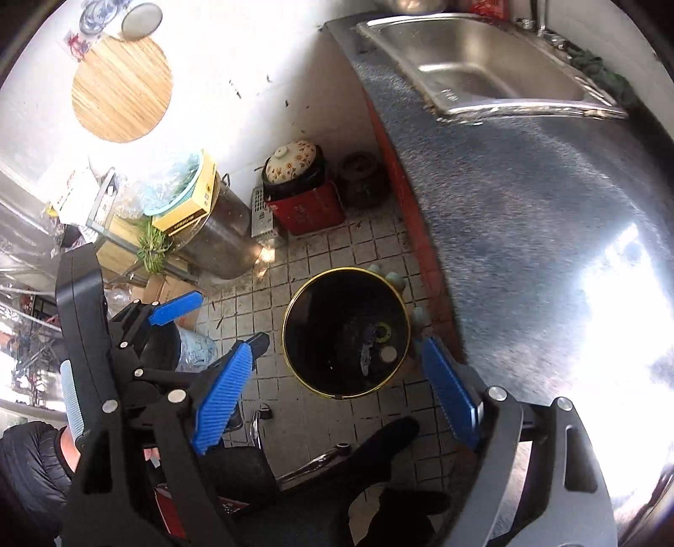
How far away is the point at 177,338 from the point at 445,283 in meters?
1.022

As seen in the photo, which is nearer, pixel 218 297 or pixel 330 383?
pixel 330 383

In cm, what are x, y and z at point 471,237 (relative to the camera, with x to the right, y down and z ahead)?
(10.1, -2.9, 17.9)

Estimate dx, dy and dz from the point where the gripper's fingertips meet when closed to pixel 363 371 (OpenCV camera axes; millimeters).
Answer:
(62, 213, 511)

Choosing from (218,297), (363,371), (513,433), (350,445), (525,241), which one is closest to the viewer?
(513,433)

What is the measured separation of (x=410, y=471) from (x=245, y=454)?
0.627m

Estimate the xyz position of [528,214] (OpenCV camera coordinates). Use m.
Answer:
(0.157, -0.051, 0.168)

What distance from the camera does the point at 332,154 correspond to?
1.060 m

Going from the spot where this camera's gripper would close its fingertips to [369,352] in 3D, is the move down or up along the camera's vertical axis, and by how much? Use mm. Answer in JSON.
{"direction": "down", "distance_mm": 166}

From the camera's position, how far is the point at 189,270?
1.224 meters

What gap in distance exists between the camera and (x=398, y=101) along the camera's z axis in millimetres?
255

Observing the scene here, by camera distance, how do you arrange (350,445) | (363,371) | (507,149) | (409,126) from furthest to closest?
(350,445) → (363,371) → (409,126) → (507,149)

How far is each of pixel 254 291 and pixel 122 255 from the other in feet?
2.283

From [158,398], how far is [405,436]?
82.7cm

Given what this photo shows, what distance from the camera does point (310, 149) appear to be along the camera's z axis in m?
0.897

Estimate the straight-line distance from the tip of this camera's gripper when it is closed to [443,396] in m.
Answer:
0.058

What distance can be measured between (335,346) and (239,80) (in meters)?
0.934

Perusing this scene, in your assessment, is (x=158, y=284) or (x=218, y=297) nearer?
(x=158, y=284)

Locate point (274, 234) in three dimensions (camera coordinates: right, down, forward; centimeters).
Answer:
(-28.4, -18.2, 109.6)

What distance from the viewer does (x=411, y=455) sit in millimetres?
728

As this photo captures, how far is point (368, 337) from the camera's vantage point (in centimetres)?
66.5

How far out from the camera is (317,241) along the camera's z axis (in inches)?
45.00

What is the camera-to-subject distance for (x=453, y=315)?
6.60 inches

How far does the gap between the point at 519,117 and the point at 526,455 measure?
331 millimetres

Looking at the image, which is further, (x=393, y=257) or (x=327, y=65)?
(x=393, y=257)

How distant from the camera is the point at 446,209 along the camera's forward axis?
0.192 meters

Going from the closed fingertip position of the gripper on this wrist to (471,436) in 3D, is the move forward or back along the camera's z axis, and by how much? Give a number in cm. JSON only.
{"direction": "back", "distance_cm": 6.7}
